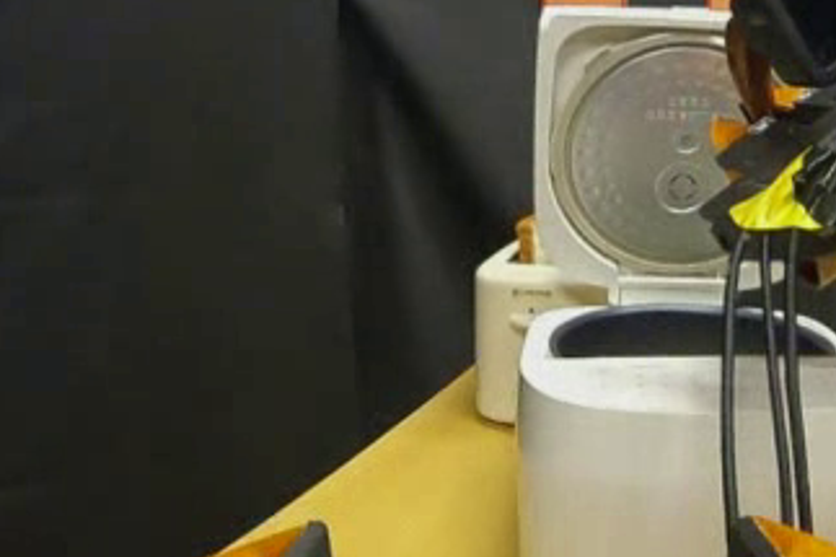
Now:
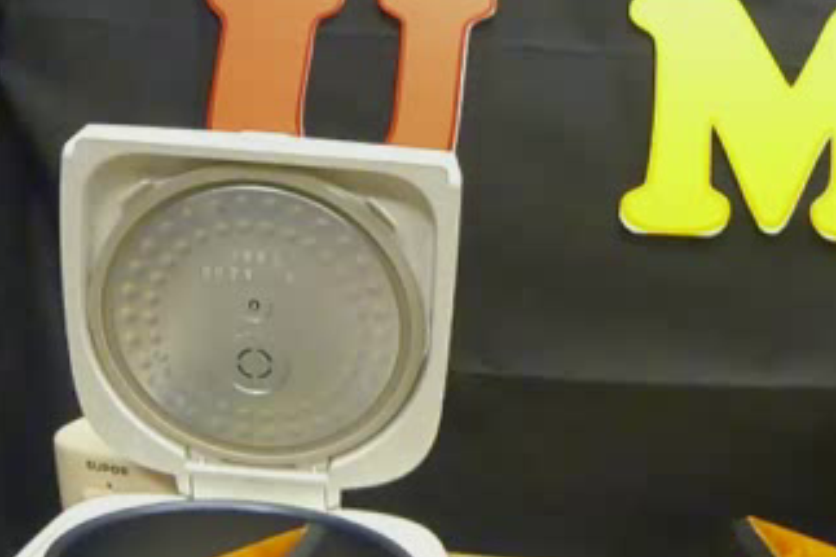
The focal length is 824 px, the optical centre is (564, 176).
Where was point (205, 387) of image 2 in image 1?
[641, 211]
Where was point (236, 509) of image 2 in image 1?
[666, 311]
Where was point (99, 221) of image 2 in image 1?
[564, 81]
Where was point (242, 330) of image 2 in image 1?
[674, 161]
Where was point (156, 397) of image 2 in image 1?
[600, 222]
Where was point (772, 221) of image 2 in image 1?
out of view
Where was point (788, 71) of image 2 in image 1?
out of view
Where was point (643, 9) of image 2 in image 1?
out of view
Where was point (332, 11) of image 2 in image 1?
out of view
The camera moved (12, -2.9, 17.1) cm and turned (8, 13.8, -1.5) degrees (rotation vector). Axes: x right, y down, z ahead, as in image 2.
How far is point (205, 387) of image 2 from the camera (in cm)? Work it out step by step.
In image 1: (641, 211)
Lens distortion: too large to triangulate
Estimated depth: about 42.9 cm
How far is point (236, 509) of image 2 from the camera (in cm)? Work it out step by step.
In image 1: (666, 311)
Lens distortion: too large to triangulate
Estimated depth: about 41.2 cm
